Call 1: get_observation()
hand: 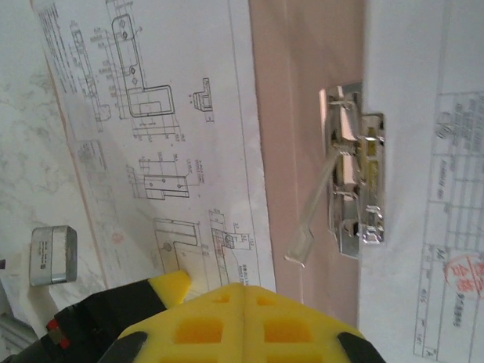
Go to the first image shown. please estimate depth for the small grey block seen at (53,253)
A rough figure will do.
Roughly 9 inches.
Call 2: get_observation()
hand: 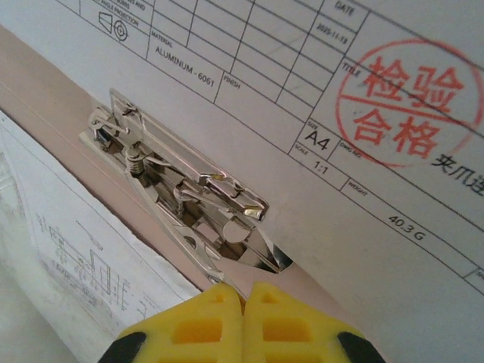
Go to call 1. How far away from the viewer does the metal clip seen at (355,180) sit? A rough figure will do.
7 inches.
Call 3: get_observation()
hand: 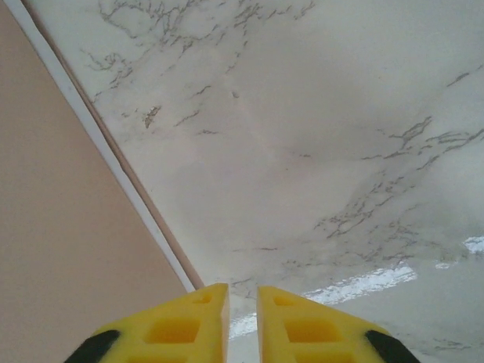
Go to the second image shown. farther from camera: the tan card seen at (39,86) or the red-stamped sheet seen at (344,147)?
It would be the tan card.
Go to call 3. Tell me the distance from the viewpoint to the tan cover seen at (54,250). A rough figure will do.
Close to 8 inches.
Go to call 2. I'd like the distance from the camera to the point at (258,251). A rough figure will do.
Roughly 4 inches from the viewpoint.
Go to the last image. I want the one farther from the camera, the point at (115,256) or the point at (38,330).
The point at (38,330), by depth.
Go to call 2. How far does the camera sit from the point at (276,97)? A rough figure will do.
Roughly 3 inches.
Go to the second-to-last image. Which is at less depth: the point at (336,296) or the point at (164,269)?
The nearer one is the point at (336,296).
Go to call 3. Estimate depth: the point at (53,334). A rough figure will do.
The depth is 9 inches.
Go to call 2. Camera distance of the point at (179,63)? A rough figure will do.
The point at (179,63) sits about 3 inches away.
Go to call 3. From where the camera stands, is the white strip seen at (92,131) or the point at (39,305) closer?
Closer: the white strip seen at (92,131)
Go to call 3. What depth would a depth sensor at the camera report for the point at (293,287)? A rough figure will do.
Its depth is about 7 inches.
